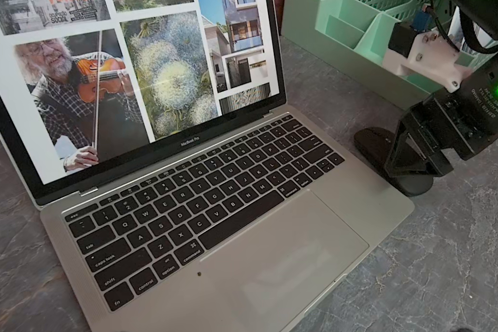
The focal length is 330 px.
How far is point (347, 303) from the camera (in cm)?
28.1
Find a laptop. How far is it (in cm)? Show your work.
Location: (213, 213)
Edge pixels: (23, 183), (280, 58)
Size in pixels = √((280 − 23)² + (183 − 58)²) = 286 px
Physical size ≈ 30.1 cm
Distance from the camera = focal length × physical size ÷ size in pixels = 330 × 30.1 ÷ 286 = 34.7 cm
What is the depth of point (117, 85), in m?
0.31
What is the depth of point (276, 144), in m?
0.40
